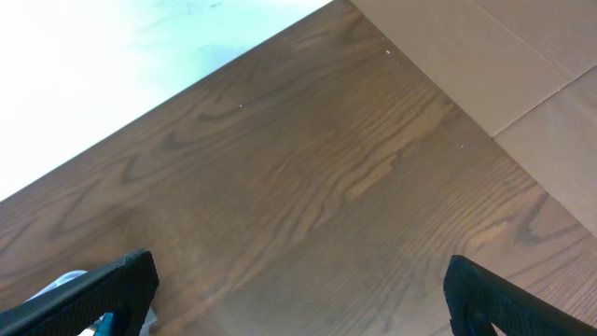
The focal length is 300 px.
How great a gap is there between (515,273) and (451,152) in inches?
8.23

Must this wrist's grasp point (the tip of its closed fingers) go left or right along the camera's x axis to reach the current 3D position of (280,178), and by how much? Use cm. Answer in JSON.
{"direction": "left", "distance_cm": 2.6}

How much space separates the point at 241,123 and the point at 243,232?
0.195 meters

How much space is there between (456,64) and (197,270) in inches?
22.61

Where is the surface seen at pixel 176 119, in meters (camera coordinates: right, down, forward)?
(-0.220, -0.088, 0.557)

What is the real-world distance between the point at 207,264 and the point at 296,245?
142 millimetres

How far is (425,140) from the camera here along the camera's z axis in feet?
1.740

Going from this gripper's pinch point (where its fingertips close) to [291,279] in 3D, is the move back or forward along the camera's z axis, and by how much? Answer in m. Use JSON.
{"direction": "forward", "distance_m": 0.369}

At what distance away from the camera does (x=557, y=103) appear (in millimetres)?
508

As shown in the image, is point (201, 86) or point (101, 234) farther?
point (201, 86)

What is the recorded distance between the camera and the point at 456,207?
492mm

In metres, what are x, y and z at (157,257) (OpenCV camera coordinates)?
(-0.221, 0.144, 0.479)

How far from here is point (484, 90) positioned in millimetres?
533

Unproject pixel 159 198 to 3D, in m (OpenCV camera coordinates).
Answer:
(-0.231, 0.053, 0.510)

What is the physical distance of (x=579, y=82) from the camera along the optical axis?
0.506 m

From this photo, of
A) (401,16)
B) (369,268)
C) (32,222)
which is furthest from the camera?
(401,16)

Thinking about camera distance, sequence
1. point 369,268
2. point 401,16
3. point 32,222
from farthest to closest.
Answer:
point 401,16 > point 32,222 > point 369,268

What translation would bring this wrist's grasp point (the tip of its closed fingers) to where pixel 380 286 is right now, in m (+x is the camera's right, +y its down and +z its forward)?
(0.128, 0.146, 0.363)

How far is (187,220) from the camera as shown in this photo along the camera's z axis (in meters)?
0.497

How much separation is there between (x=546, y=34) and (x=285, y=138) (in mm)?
481

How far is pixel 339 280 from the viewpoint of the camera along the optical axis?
461mm

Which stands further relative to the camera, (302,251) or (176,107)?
(176,107)

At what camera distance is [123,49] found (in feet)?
1.741

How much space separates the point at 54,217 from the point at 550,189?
32.63 inches

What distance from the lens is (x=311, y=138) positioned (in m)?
0.537

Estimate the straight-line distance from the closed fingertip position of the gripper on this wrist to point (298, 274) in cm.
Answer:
39.4

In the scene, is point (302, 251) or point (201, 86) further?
point (201, 86)
